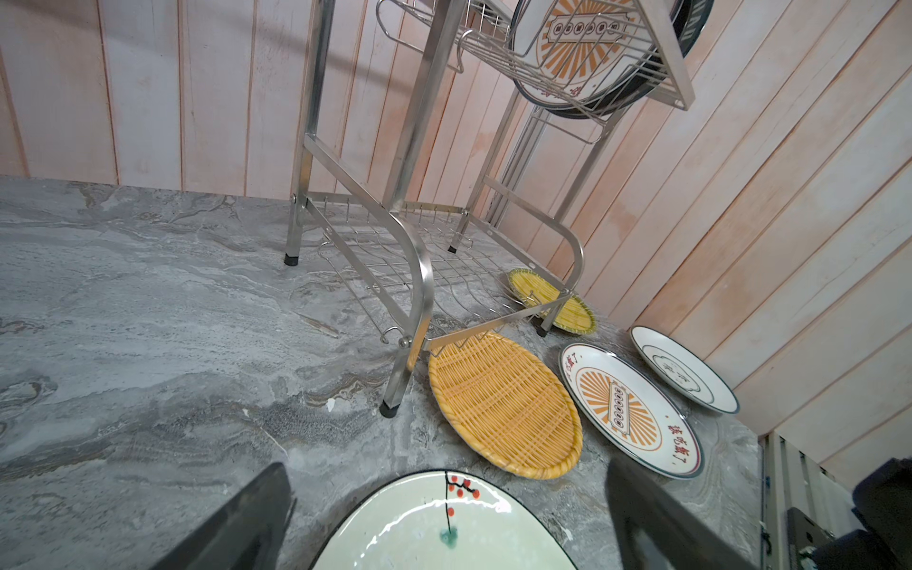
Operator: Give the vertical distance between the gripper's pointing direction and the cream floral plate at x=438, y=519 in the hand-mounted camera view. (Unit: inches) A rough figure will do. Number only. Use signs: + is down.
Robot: +6
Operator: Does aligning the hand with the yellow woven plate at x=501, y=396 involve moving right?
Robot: yes
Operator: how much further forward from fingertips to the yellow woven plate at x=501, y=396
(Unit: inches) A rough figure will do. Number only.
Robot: 8
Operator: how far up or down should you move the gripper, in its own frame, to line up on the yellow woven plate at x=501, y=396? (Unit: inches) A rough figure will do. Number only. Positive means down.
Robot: +7
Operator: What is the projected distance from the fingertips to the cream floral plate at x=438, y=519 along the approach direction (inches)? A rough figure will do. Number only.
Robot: 3
